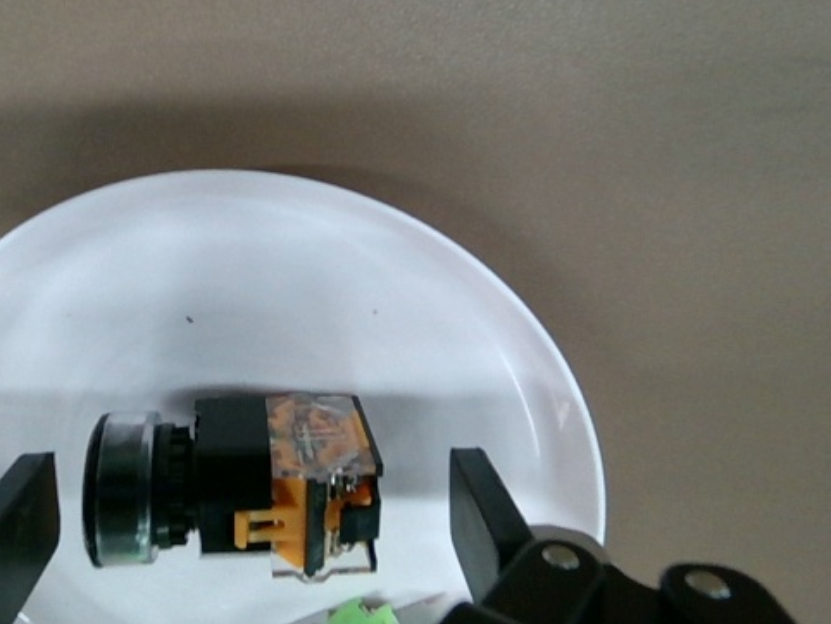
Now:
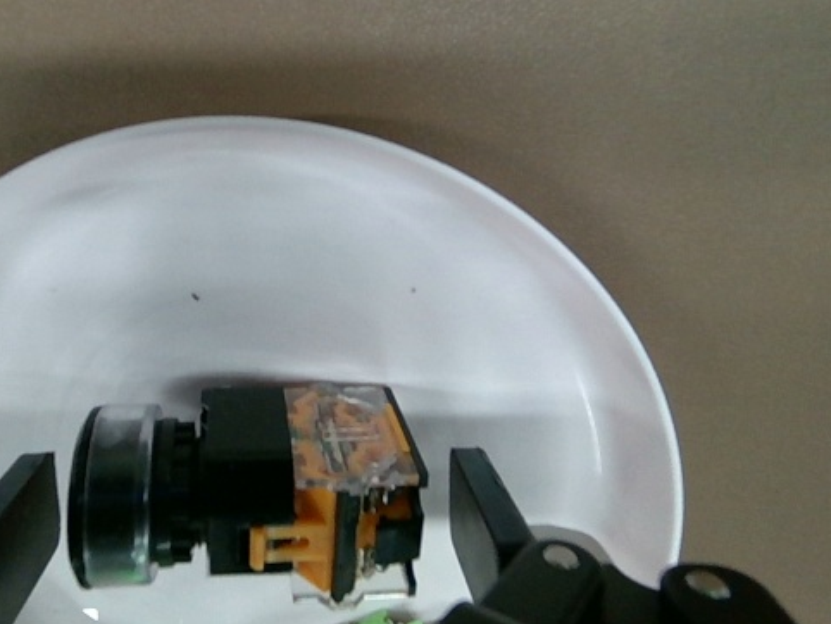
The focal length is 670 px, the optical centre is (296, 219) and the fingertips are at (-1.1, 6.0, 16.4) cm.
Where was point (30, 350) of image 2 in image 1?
[48, 366]
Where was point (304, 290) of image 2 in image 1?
[282, 313]
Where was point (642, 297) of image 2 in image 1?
[568, 316]
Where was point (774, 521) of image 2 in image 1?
[691, 506]
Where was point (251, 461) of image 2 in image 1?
[235, 457]
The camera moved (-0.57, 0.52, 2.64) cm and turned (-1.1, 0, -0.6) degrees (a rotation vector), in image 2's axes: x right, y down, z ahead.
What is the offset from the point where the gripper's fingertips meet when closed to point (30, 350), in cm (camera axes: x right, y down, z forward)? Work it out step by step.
In image 1: (48, 366)
Lens distortion: small
Without the rotation = (48, 366) rotated by (1.1, 0, 0.6) degrees = (48, 350)
Shift in x = 48 - 30 = 18 px
Pixels from centre = 48 - 296 = -248 px
Depth = (focal length * move right - pixels from centre * move ahead) / shift = (670 * (-0.57) - (-248) * 2.64) / 18 = (-381.9 - (-654.72)) / 18 = 272.82 / 18 = 15.2 cm
Right of the camera = (x - centre x) * depth / focal length = (30 - 296) * 15.2 / 670 = -6.0 cm
Down from the camera = (y - centre y) * depth / focal length = (350 - 219) * 15.2 / 670 = 3.0 cm
Offset = (right, down, depth) - fingertips = (-6.0, 3.0, 15.2) - (-1.1, 6.0, 16.4) = (-4.9, -3.0, -1.2) cm
Would the fingertips close on that exact spot? no
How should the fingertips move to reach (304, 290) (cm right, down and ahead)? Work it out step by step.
In image 1: (282, 313)
Lens distortion: small
Without the rotation = (282, 313) rotated by (1.1, 0, 0.6) degrees = (281, 300)
Shift in x = 281 - 304 = -23 px
Pixels from centre = 281 - 296 = -15 px
Depth = (focal length * move right - pixels from centre * move ahead) / shift = (670 * (-0.57) - (-15) * 2.64) / (-23) = (-381.9 - (-39.6)) / (-23) = -342.3 / (-23) = 14.9 cm
Right of the camera = (x - centre x) * depth / focal length = (304 - 296) * 14.9 / 670 = 0.2 cm
Down from the camera = (y - centre y) * depth / focal length = (290 - 219) * 14.9 / 670 = 1.6 cm
Offset = (right, down, depth) - fingertips = (0.2, 1.6, 14.9) - (-1.1, 6.0, 16.4) = (1.3, -4.4, -1.5) cm
Would the fingertips close on that exact spot? no
